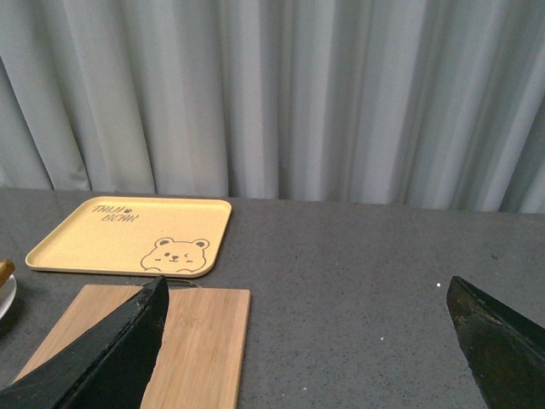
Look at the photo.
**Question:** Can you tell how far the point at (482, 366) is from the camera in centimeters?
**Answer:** 8.5 centimetres

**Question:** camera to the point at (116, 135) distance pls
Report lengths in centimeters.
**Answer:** 66.4 centimetres

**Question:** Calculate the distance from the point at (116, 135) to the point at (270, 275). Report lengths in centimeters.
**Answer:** 41.8 centimetres

